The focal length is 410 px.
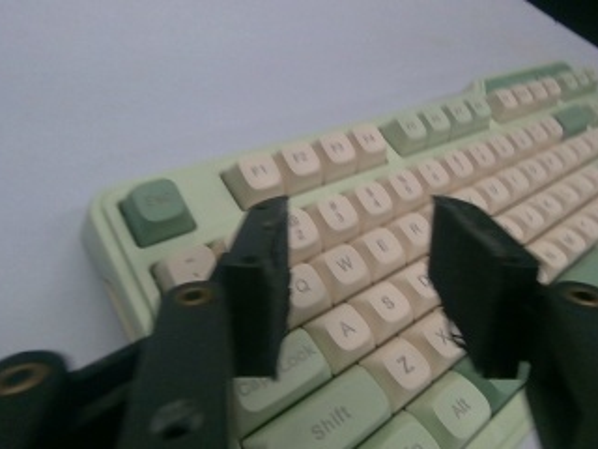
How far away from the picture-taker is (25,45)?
0.744ft

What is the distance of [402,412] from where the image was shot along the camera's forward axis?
0.386 feet

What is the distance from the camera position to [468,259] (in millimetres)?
82

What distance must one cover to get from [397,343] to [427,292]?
23 mm

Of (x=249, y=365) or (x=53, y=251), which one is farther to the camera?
(x=53, y=251)

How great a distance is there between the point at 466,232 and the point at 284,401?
6.6cm

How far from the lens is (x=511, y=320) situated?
72 mm

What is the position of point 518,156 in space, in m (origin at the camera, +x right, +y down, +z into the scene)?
(0.118, -0.037, 0.211)

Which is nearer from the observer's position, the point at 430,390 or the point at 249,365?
the point at 249,365

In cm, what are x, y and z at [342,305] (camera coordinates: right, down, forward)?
(1.5, 2.7, 13.4)

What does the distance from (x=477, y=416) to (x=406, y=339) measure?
30mm

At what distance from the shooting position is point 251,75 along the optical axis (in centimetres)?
25.8

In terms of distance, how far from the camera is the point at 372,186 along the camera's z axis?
0.163 meters

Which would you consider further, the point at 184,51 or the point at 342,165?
the point at 184,51

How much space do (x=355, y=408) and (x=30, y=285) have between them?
0.390 feet

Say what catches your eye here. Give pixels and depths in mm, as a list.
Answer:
- keyboard (484, 159): 196 mm

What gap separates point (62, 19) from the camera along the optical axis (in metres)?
0.249

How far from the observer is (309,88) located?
263 millimetres
